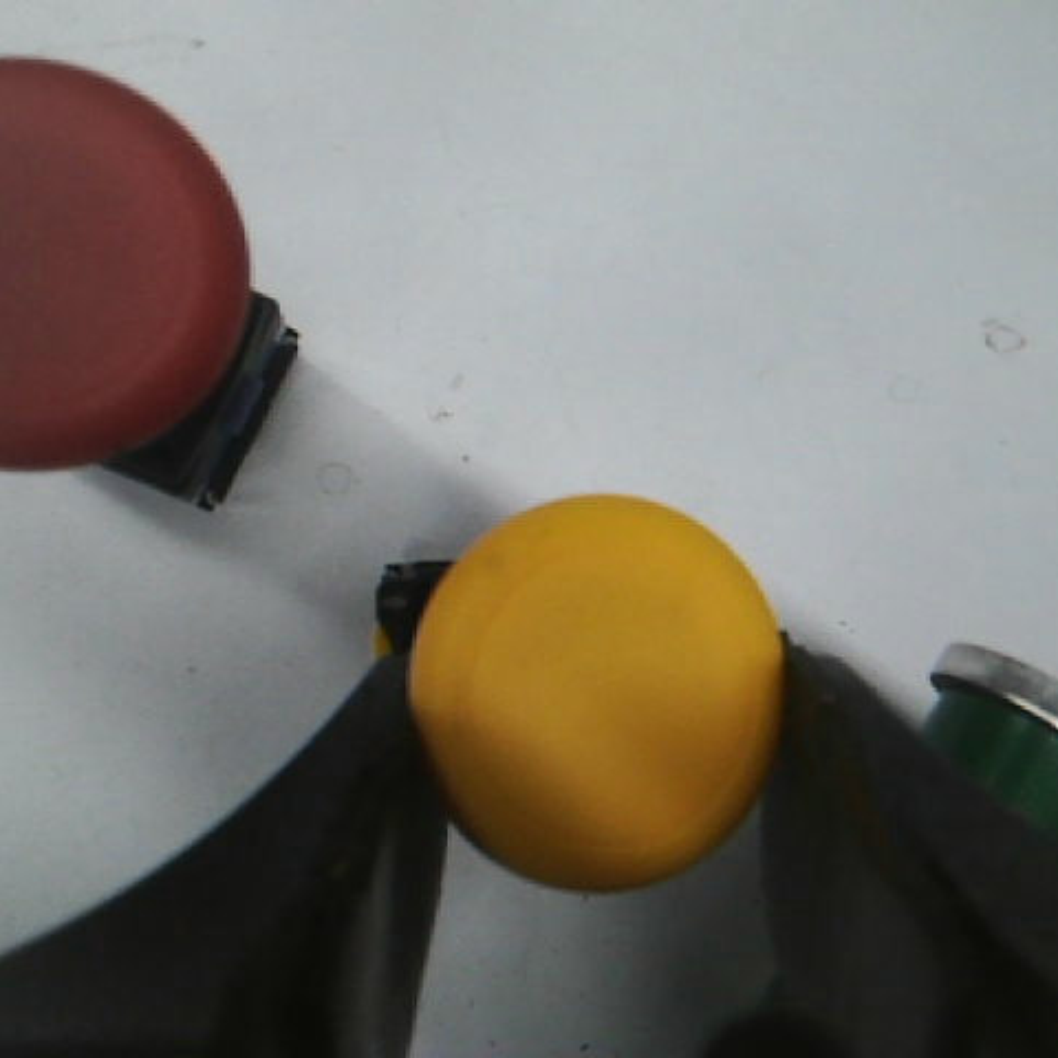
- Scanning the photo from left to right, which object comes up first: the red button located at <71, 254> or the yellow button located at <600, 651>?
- The red button
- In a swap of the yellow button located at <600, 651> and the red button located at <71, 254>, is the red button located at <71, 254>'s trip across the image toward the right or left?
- Right
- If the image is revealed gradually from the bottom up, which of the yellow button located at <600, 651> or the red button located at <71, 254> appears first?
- The yellow button
